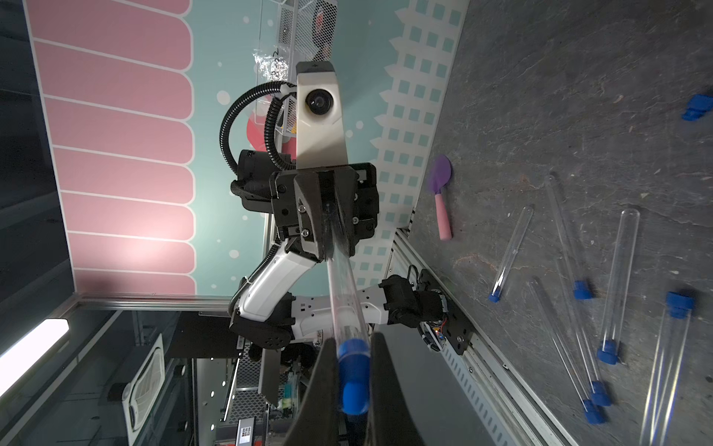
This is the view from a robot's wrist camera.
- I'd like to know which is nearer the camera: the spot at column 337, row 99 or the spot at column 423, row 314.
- Out of the spot at column 337, row 99 and the spot at column 423, row 314, closest to the camera is the spot at column 337, row 99.
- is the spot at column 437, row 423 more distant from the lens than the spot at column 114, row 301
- No.
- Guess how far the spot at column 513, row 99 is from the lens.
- The spot at column 513, row 99 sits 17.4 inches from the camera.
